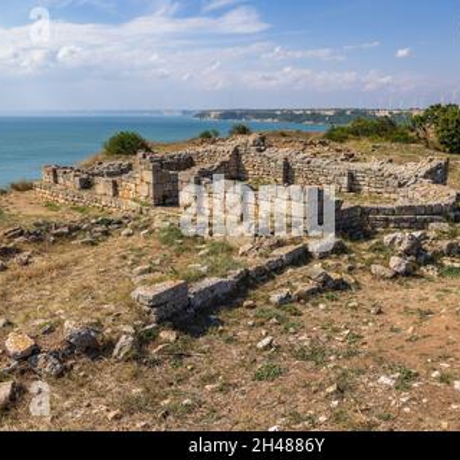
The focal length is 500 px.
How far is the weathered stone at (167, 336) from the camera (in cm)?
702.3
